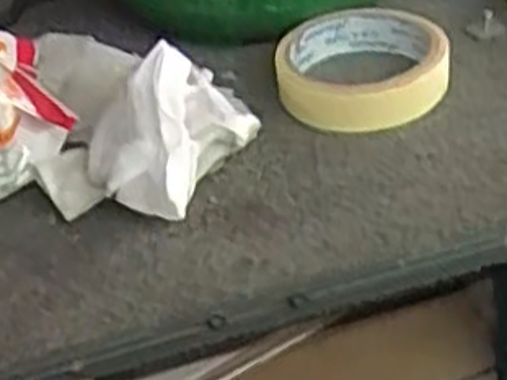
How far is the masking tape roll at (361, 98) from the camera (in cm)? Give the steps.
Endpoints: (274, 70), (450, 70)
Real span ≈ 9.6 cm
Span in the image = 450 - 274 = 176 px
Focal length ≈ 1040 px
Depth = focal length * real span / span in the image = 1040 * 9.6 / 176 = 56.7 cm
